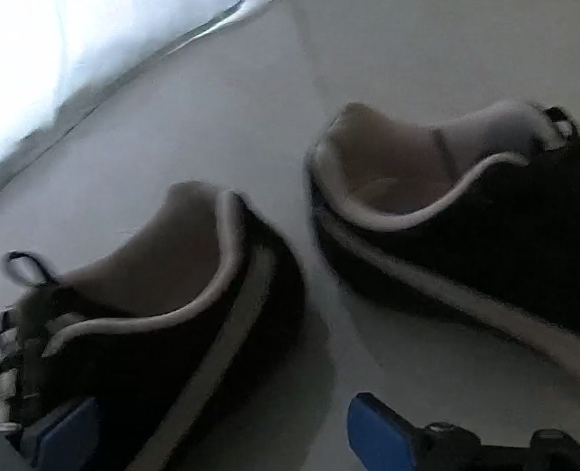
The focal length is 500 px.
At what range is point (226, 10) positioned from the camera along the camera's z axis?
503 millimetres

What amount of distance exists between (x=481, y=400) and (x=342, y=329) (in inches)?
2.65

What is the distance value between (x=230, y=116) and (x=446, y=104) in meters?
0.152

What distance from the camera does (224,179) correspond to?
0.307m

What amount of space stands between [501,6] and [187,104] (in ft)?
0.859

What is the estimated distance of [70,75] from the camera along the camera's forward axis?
0.513 m

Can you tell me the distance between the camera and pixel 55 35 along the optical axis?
1.578 ft

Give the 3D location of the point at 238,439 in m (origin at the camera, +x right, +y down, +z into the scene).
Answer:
(-0.020, 0.083, 0.193)

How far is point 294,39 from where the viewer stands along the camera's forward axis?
0.399 metres

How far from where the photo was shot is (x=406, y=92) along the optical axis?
0.301 m

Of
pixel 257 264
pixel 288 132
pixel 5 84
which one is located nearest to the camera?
pixel 257 264

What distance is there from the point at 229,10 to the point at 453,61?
28.7cm

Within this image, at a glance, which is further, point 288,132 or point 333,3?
point 333,3

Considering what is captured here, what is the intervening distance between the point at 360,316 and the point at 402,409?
0.154ft

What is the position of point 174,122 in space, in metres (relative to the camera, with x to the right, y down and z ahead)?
(-0.088, -0.089, 0.379)

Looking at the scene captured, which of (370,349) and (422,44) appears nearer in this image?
(370,349)

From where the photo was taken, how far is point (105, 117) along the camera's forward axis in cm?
43.7

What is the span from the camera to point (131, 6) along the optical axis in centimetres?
52.3

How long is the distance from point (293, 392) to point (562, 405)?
0.356ft

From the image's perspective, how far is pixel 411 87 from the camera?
303mm

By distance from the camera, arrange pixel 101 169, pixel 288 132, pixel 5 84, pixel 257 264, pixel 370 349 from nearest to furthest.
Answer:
1. pixel 257 264
2. pixel 370 349
3. pixel 288 132
4. pixel 101 169
5. pixel 5 84

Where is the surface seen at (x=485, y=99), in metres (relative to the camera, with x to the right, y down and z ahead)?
(0.116, -0.080, 0.272)

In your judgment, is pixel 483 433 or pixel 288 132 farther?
pixel 288 132
